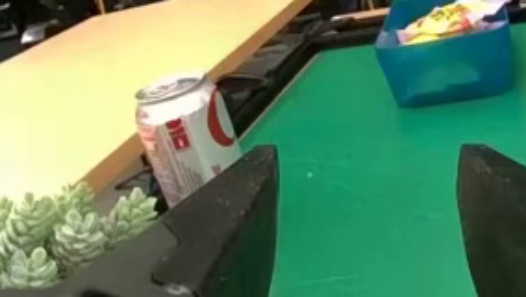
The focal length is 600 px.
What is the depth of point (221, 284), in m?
0.06
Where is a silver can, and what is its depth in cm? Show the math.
Position in the image: (186, 125)
Edge pixels: (147, 150), (227, 117)
Size in pixels = √((227 − 147)² + (150 − 117)²) = 87 px
Physical size ≈ 6.2 cm
Depth = focal length × physical size / size in pixels = 600 × 6.2 / 87 = 42.8 cm
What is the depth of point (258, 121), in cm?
65.7
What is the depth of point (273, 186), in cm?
8.8
